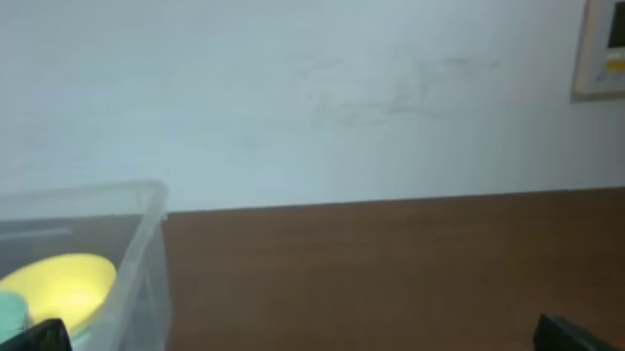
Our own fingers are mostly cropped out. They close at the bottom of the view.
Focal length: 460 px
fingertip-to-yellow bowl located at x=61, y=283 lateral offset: Left 219 mm
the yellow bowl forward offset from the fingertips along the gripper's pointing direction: 276 mm
